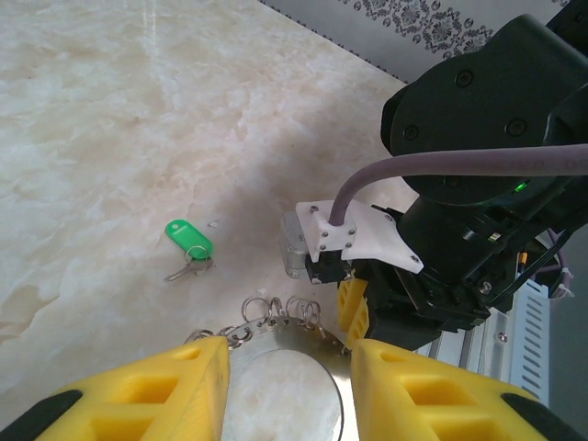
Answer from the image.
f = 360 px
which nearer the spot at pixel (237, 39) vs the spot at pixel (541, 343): The spot at pixel (541, 343)
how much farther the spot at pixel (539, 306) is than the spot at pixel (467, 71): 26 cm
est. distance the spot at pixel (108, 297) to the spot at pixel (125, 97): 24 cm
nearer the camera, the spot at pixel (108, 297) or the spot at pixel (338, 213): The spot at pixel (338, 213)
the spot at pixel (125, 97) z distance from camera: 40 cm
